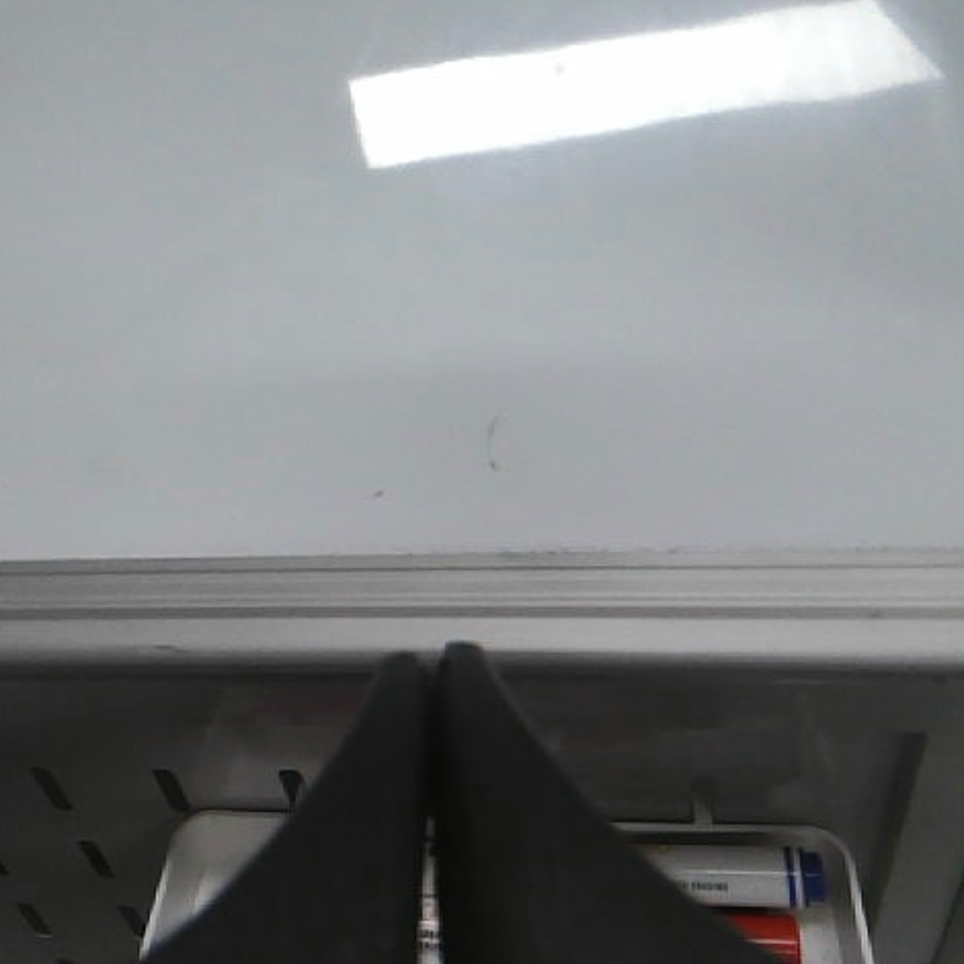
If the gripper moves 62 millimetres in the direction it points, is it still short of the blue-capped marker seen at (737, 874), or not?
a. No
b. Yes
b
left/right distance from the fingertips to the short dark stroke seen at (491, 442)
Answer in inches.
Right 0.5 inches.
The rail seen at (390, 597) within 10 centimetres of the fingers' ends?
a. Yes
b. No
a
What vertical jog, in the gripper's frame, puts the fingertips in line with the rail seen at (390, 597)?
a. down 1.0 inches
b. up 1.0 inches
a
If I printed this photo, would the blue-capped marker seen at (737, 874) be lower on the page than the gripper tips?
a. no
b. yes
b
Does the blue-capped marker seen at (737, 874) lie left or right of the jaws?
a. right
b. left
a
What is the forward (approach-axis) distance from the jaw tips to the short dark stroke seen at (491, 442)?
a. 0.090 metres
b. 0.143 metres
a
